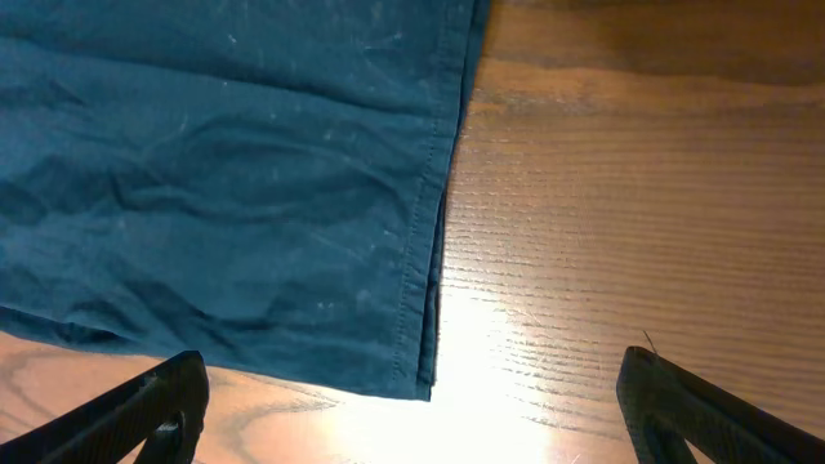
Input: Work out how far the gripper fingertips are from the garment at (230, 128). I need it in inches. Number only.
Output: 7.8
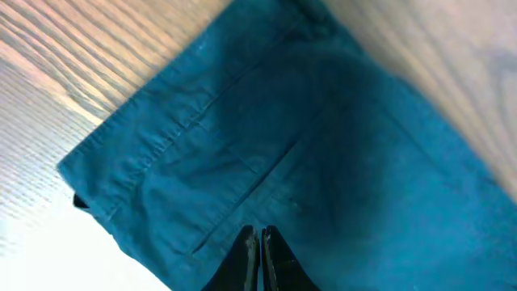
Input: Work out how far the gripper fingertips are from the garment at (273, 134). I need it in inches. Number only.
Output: 4.8
